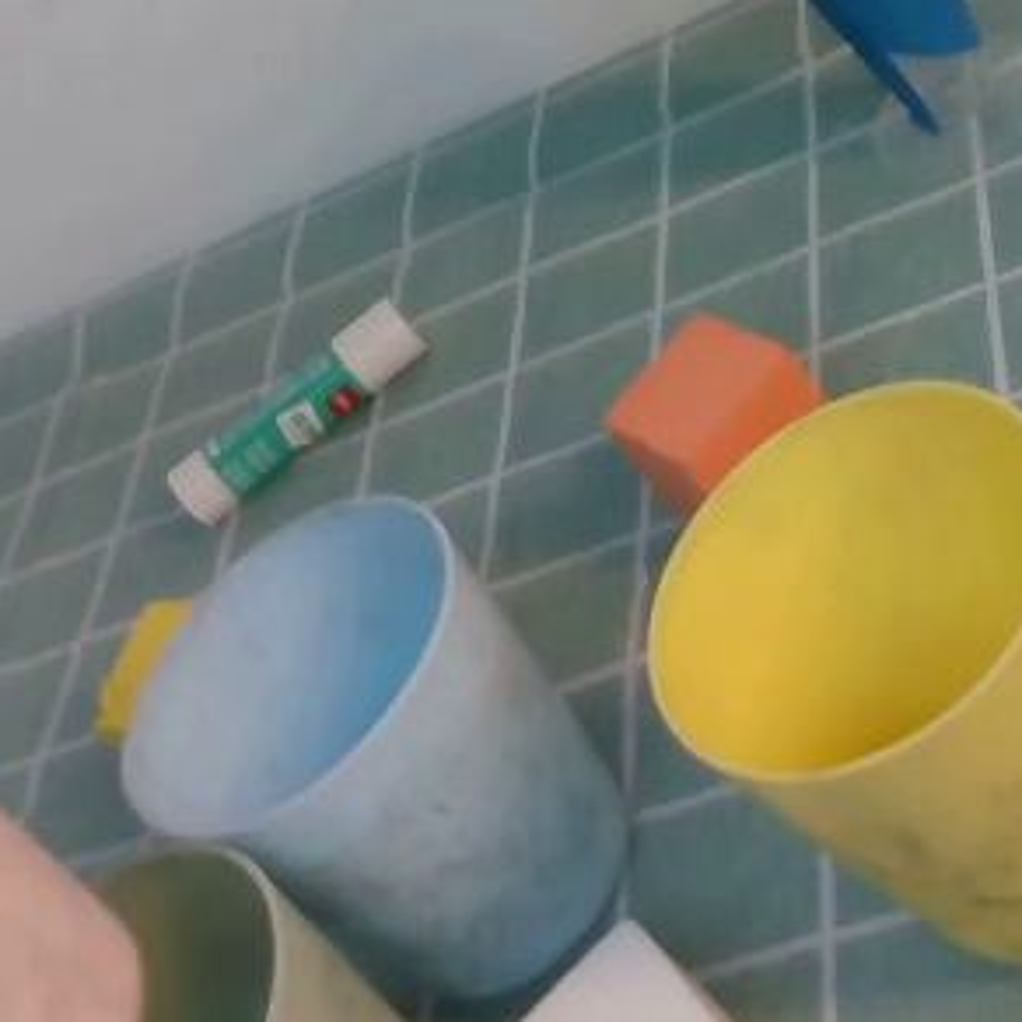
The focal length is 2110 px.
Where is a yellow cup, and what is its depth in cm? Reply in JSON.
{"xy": [894, 631], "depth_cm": 35.3}
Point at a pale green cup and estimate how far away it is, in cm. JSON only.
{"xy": [232, 960], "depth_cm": 35.3}
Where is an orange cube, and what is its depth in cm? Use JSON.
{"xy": [722, 386], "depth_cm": 41.4}
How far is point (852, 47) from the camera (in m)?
0.471
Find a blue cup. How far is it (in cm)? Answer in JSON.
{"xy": [428, 866], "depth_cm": 35.8}
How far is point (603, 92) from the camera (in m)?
0.562
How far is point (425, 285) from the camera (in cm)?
54.6
